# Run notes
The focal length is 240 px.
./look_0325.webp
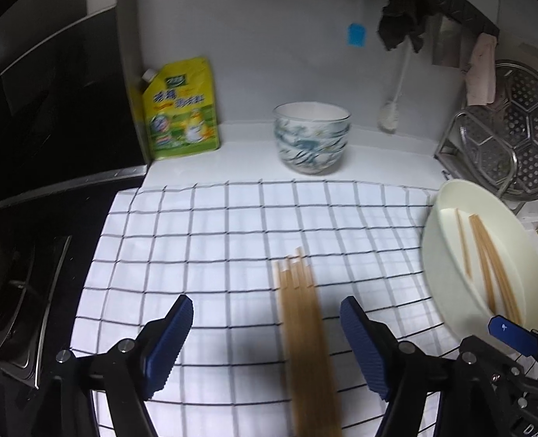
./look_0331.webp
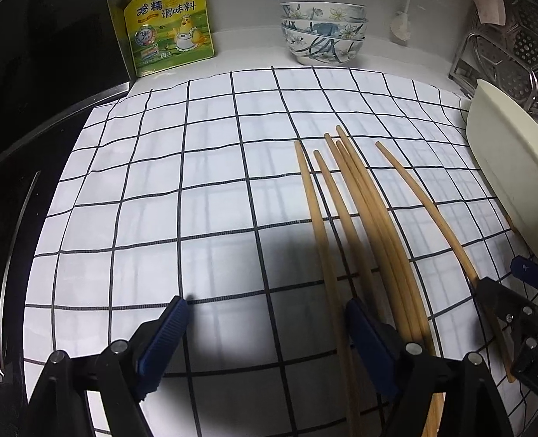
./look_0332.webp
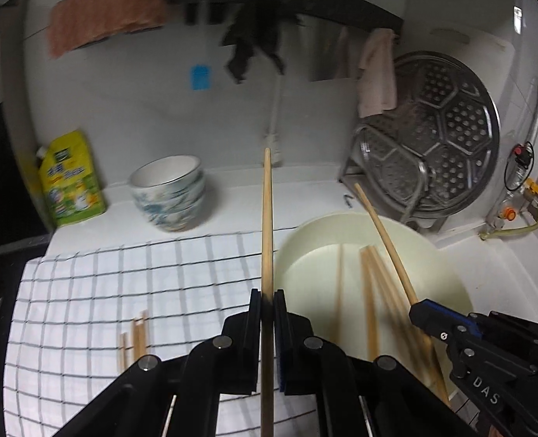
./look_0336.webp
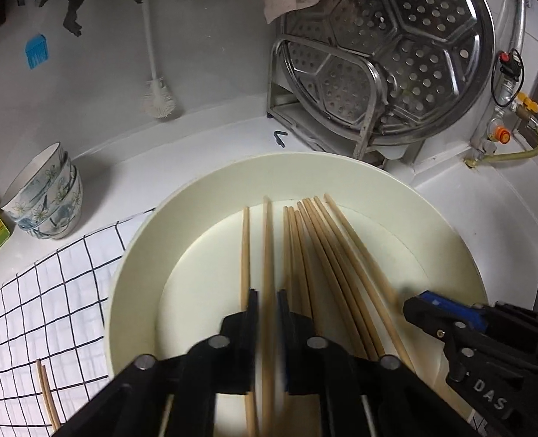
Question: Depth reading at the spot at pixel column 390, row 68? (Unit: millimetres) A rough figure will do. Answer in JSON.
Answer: {"value_mm": 199}

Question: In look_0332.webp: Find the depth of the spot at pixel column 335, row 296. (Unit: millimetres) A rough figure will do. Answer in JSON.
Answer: {"value_mm": 293}

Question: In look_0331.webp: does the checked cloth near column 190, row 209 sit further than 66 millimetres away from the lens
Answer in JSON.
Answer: {"value": true}

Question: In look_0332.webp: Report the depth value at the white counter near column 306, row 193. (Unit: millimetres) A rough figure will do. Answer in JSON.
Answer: {"value_mm": 514}

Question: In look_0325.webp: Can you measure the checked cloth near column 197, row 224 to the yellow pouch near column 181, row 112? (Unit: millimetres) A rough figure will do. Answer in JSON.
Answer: {"value_mm": 221}

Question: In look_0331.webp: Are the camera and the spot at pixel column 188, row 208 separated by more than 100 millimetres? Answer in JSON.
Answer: {"value": true}

